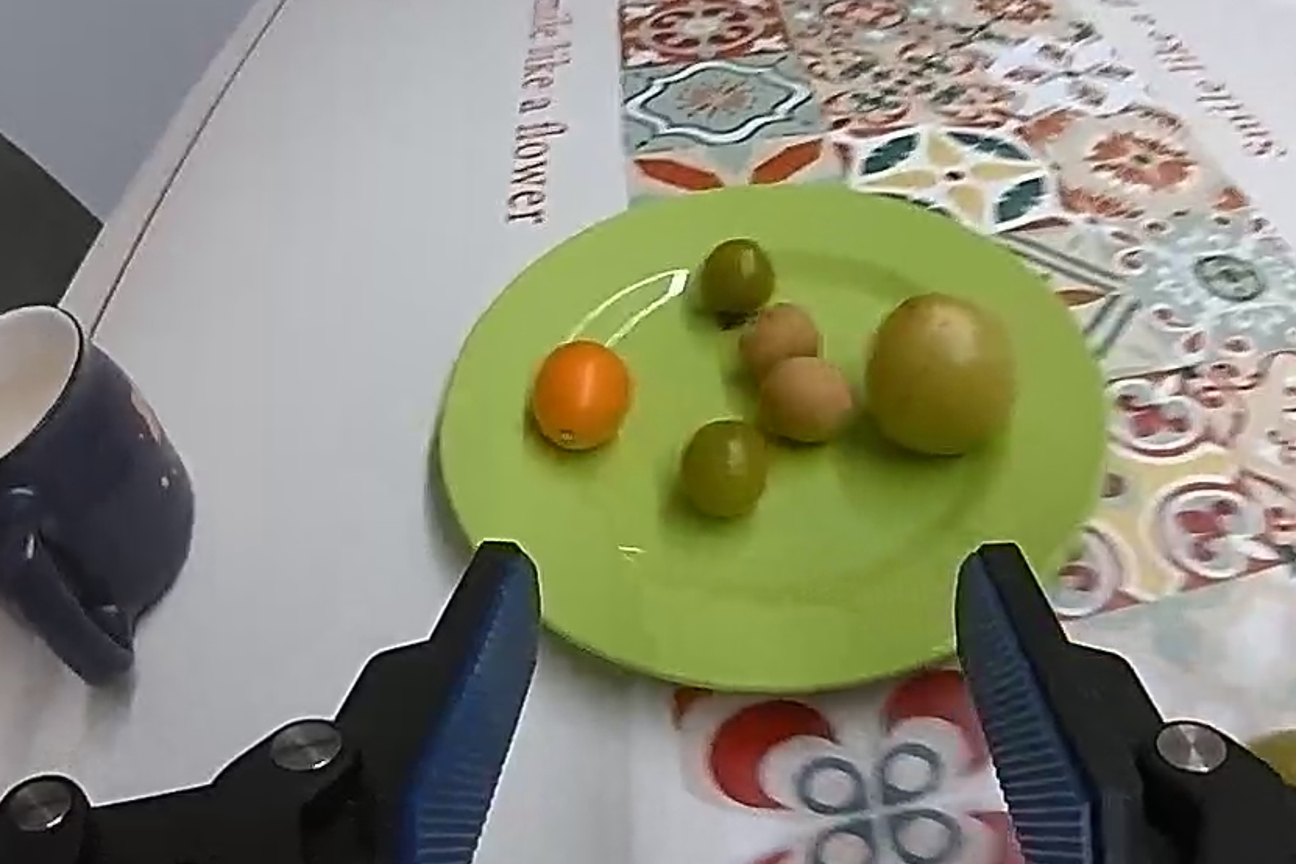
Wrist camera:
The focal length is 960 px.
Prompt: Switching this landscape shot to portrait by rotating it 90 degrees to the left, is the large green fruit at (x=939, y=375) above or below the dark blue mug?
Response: above

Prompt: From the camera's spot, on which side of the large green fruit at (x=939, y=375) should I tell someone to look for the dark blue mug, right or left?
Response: left

